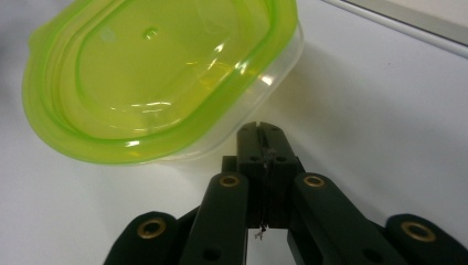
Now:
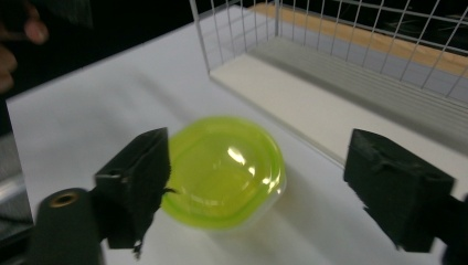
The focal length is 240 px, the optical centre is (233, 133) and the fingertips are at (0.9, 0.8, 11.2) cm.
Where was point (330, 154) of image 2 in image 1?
[386, 8]
